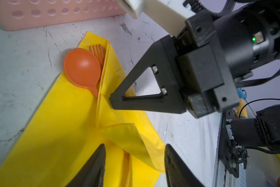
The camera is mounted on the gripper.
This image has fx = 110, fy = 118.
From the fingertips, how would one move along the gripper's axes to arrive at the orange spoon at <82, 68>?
left: 62 millimetres, up: 49 millimetres, forward: 64 millimetres
